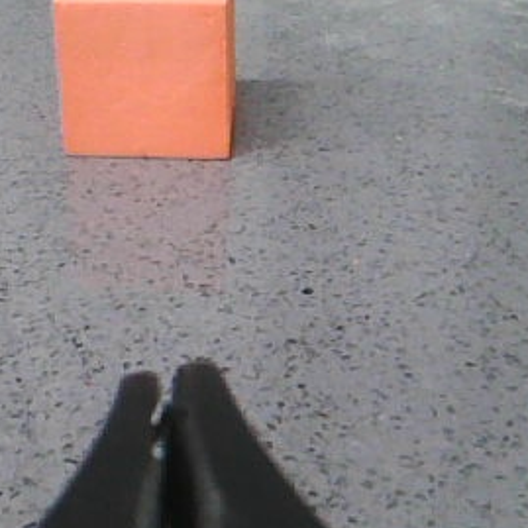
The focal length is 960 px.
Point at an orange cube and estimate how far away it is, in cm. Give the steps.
Position in the image: (144, 24)
Edges: (57, 57), (234, 57)
Size in the image = 234 - 57 = 177 px
Physical size ~ 6.2 cm
Distance = focal length * physical size / size in the image = 960 * 6.2 / 177 = 33.6 cm
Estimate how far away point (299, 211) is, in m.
0.321
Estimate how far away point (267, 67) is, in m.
0.440
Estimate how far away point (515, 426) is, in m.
0.228
